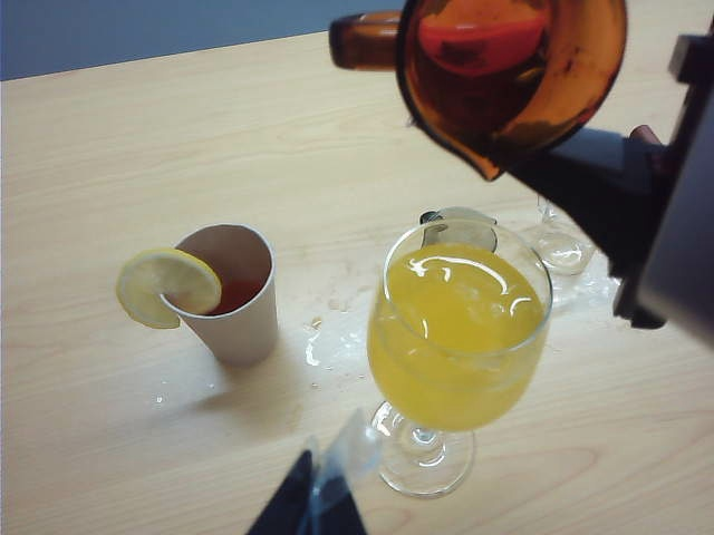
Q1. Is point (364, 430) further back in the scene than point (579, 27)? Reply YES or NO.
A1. YES

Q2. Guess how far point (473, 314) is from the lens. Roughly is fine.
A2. 206 mm

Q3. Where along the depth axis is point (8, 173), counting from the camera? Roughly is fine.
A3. 513 mm

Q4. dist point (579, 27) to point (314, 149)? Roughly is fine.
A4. 416 mm

